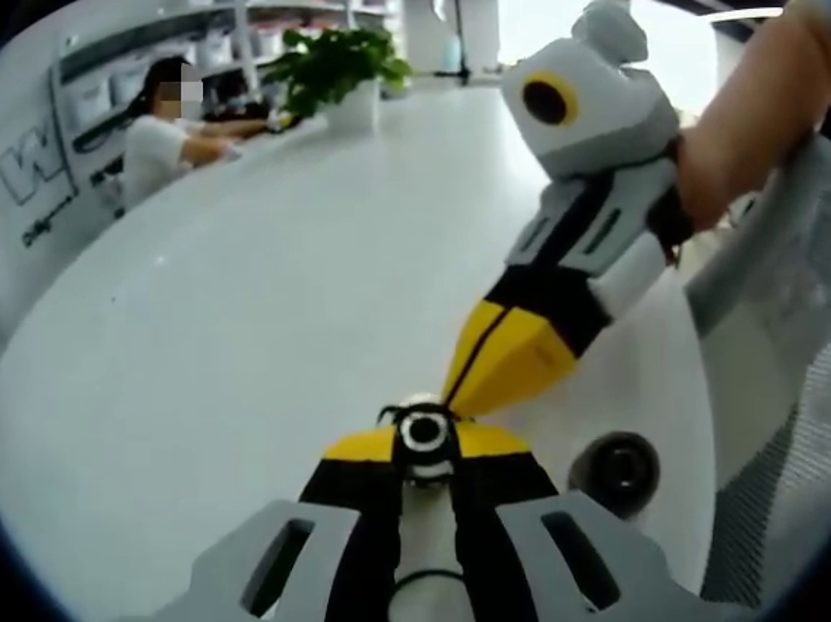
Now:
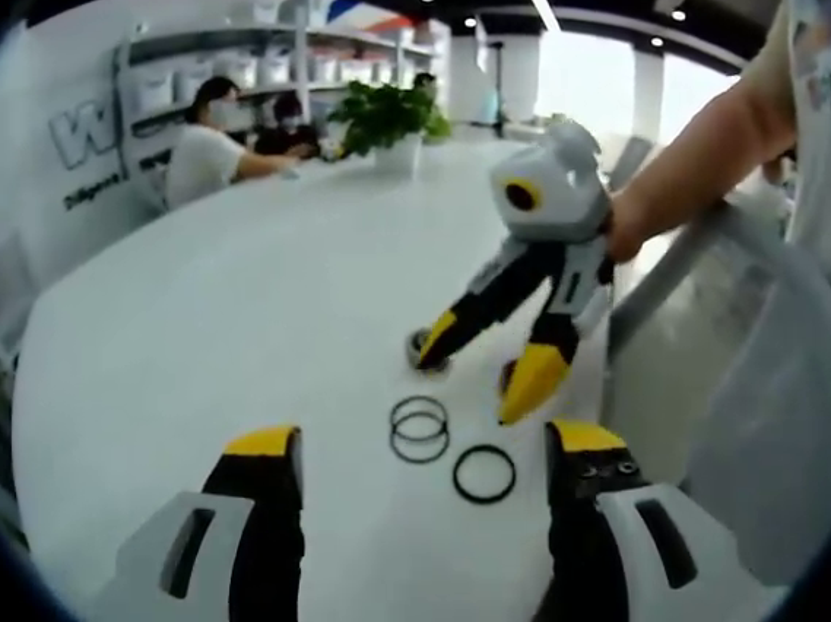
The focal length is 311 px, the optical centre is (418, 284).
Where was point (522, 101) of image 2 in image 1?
[484, 50]
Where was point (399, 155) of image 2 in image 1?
[354, 111]
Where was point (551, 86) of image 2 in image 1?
[513, 34]
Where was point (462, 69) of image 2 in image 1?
[418, 23]
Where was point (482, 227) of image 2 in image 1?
[474, 179]
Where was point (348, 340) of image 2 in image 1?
[281, 421]
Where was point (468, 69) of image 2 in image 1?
[425, 21]
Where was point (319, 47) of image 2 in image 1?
[262, 22]
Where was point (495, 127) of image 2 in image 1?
[460, 76]
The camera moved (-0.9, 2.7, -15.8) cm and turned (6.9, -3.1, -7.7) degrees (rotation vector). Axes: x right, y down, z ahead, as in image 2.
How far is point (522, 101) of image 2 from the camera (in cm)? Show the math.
In image 1: (484, 50)
Lens distortion: too large to triangulate
Depth by eye ≈ 420.3 cm
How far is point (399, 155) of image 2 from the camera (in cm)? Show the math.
In image 1: (354, 111)
Lens distortion: too large to triangulate
Depth by eye ≈ 86.1 cm
